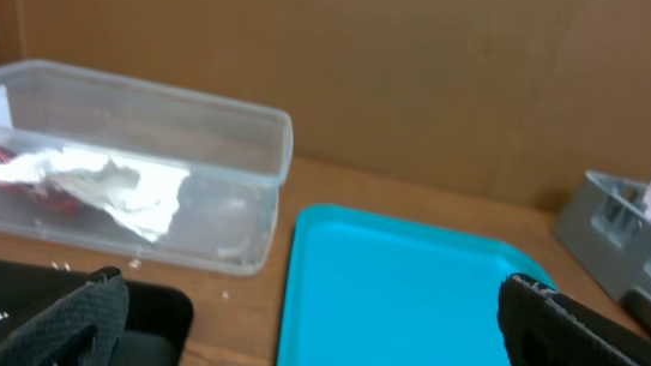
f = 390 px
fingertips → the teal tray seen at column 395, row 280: 341 mm
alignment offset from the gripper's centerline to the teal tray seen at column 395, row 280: right: 84 mm, down: 230 mm
